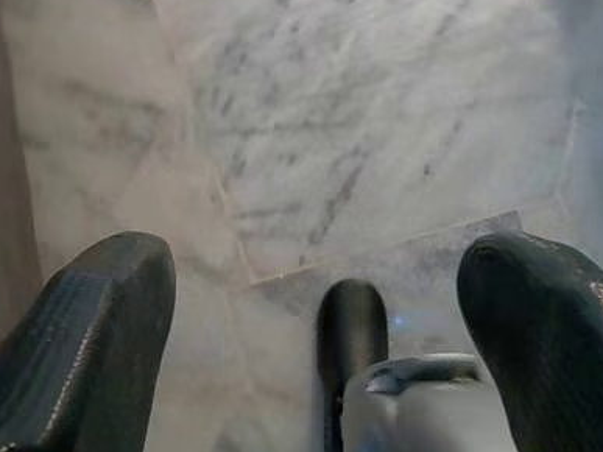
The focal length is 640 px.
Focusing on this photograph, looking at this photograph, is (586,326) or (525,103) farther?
(525,103)

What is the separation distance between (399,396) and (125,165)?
16.99 inches

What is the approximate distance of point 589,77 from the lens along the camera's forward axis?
669 mm

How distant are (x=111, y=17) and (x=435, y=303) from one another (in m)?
0.459

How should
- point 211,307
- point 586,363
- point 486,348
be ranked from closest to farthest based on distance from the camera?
point 586,363 < point 486,348 < point 211,307

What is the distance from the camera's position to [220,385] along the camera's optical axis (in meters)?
0.657

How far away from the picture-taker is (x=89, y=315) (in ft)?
0.229

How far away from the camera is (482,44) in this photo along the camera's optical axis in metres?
0.670

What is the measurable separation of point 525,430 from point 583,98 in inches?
26.15

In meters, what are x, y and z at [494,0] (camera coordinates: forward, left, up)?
(0.672, -0.204, 0.238)

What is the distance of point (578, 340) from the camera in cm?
7.0

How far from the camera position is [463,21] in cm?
67.1

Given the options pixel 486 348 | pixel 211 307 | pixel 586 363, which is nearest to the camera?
pixel 586 363

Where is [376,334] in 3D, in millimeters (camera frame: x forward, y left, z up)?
(630, -73, -107)

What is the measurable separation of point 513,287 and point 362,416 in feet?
0.975

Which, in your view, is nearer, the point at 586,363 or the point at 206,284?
the point at 586,363

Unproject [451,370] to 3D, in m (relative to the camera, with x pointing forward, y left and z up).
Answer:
(0.370, -0.086, -0.083)

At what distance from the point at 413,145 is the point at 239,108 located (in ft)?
0.615

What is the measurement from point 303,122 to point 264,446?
338mm

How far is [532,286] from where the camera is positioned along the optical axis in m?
0.083

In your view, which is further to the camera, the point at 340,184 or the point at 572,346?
the point at 340,184

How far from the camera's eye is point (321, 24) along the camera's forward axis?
2.201ft

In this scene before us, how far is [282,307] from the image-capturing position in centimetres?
66.0
